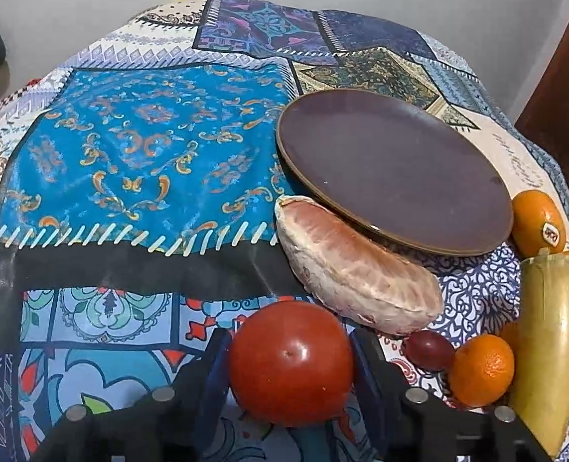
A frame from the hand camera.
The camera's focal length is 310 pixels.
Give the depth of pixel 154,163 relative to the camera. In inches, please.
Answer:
roughly 7 inches
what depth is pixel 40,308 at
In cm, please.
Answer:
roughly 12 centimeters
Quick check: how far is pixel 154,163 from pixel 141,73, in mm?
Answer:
roughly 174 millimeters
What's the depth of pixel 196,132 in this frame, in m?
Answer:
roughly 0.21 meters
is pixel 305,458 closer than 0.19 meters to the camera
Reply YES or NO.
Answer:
YES
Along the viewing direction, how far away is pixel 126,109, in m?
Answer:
roughly 0.20 meters
